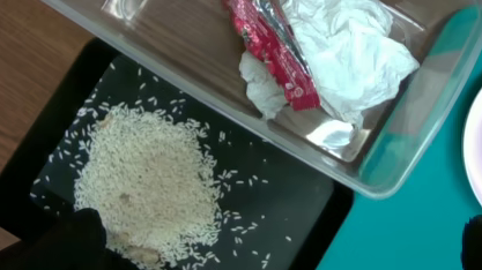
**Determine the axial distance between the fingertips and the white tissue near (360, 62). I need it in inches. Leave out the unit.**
10.1

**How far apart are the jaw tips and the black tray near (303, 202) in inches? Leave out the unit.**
10.9

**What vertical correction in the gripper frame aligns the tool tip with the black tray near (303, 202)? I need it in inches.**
down 7.0

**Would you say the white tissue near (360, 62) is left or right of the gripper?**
right

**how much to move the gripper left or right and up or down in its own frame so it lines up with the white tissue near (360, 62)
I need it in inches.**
right 2.7; down 2.0

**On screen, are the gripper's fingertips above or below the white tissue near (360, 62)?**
below

